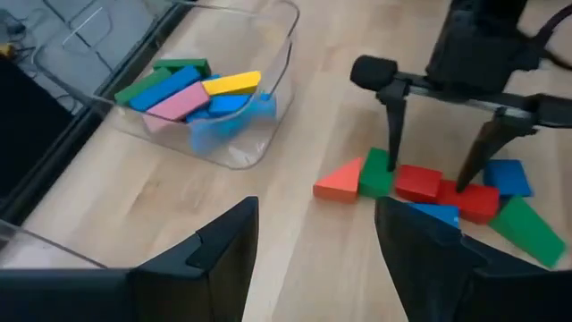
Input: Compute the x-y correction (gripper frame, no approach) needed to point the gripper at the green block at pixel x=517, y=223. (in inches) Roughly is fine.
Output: right 7in / down 3in
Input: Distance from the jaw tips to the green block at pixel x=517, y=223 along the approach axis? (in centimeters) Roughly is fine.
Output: 12cm
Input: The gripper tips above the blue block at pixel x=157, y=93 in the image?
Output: no
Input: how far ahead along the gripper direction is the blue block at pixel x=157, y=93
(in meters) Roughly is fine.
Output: 0.26m
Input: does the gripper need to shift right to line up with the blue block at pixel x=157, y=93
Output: no
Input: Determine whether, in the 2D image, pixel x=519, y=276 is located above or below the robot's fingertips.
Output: below
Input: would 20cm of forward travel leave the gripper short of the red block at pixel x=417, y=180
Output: no
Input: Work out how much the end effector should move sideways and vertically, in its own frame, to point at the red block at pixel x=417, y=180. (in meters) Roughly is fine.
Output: right 0.11m / down 0.05m
